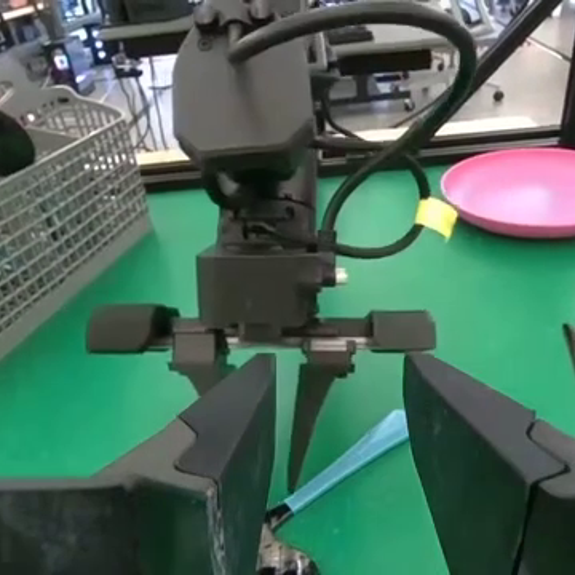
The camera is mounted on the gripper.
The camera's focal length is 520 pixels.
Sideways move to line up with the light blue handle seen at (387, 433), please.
right: 45 mm

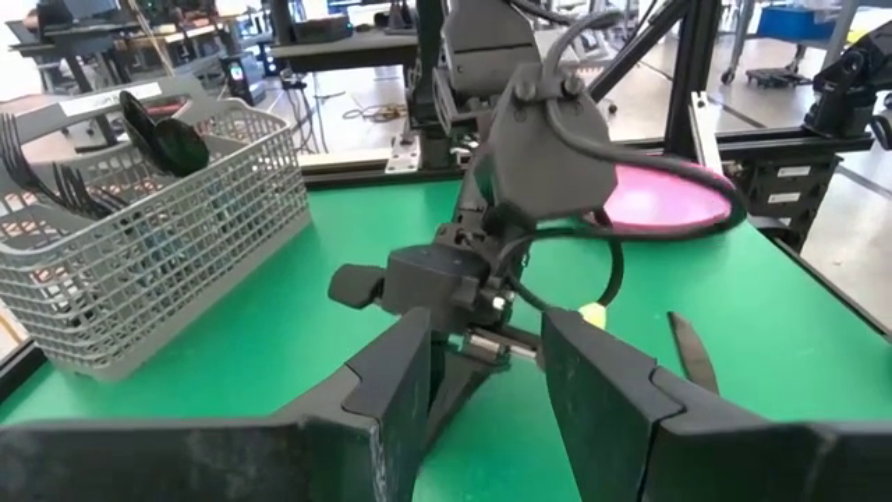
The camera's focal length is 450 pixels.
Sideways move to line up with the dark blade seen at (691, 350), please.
right: 176 mm

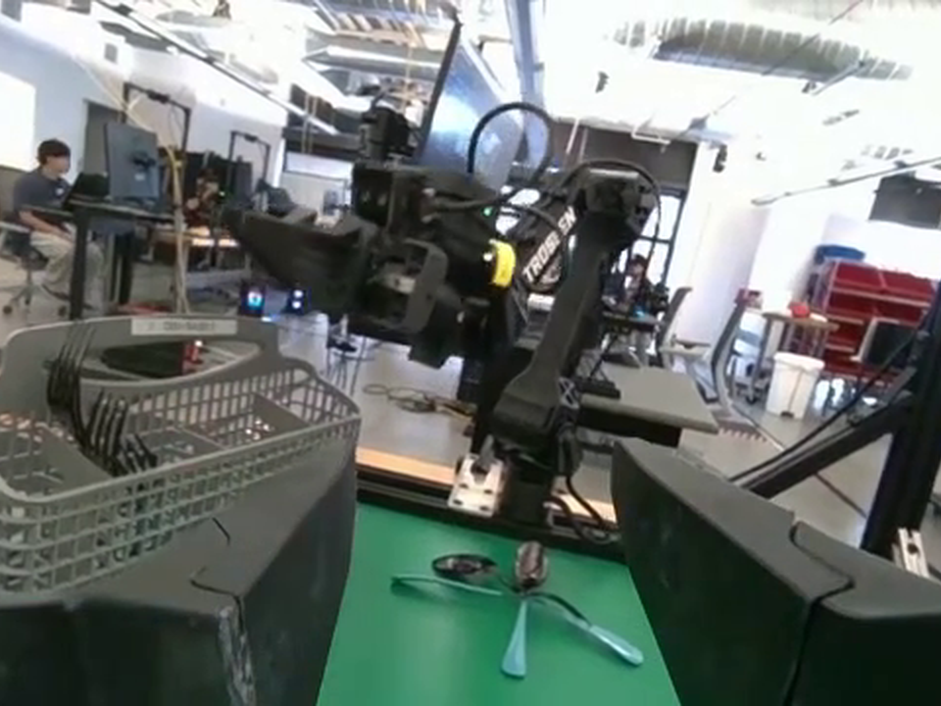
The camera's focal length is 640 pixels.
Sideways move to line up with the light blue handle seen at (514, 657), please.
right: 46 mm

